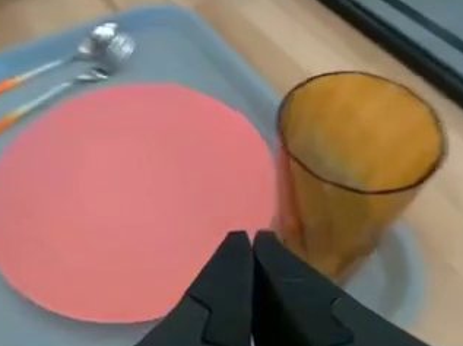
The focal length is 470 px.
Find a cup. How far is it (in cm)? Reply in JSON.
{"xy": [361, 132], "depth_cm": 30.4}
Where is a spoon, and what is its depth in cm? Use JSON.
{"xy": [91, 50], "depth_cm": 55.4}
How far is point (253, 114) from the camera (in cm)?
49.6
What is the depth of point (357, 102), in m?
0.298
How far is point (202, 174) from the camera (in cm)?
43.2
